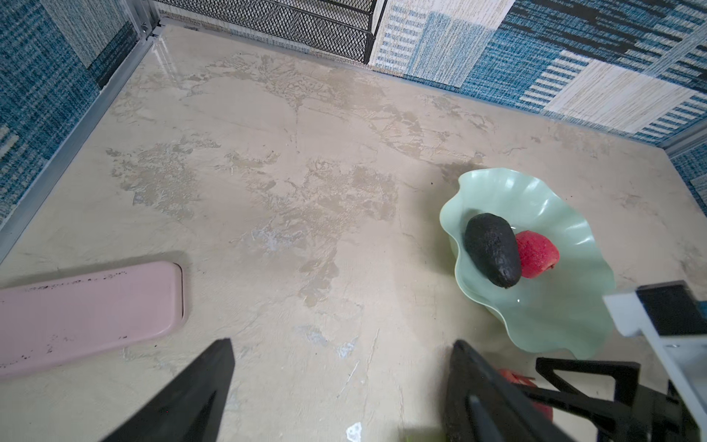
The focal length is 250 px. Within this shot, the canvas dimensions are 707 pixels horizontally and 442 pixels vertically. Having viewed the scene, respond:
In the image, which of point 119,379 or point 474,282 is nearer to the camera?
point 119,379

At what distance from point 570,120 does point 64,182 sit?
948mm

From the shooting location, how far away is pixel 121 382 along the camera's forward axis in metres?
0.23

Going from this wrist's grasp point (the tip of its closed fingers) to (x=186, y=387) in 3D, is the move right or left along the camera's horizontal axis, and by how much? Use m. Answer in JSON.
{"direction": "left", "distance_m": 0.042}

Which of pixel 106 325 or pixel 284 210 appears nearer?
pixel 106 325

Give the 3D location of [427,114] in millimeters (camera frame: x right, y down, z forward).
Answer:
(167, -178, 475)

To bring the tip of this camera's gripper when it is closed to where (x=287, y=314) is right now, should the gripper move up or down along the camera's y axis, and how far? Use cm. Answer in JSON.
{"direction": "down", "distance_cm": 5.5}

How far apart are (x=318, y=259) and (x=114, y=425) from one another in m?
0.23

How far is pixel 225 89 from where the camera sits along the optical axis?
1.329 feet

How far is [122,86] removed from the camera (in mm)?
373

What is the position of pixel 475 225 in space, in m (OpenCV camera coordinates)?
(0.184, 0.016, 0.336)

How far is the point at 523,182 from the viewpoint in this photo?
362 mm

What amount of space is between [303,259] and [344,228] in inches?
2.71

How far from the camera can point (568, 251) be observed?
347mm

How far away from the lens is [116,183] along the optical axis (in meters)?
0.31

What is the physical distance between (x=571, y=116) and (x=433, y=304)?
601 mm

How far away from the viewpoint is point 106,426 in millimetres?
215

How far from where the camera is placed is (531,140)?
504 millimetres

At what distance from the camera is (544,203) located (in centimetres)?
36.2

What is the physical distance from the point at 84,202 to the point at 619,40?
876 mm

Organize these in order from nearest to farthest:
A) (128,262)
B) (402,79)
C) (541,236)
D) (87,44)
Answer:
(128,262) < (541,236) < (87,44) < (402,79)

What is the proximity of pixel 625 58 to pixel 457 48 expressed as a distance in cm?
31.9

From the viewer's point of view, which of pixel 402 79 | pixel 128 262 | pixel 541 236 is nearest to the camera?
pixel 128 262

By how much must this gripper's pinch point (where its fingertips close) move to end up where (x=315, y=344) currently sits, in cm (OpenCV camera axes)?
(-2.6, 8.4, 17.9)

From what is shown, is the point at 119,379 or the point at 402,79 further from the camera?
the point at 402,79

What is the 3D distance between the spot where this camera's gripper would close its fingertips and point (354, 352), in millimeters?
207

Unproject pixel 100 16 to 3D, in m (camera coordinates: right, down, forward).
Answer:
(-0.382, -0.294, 0.395)
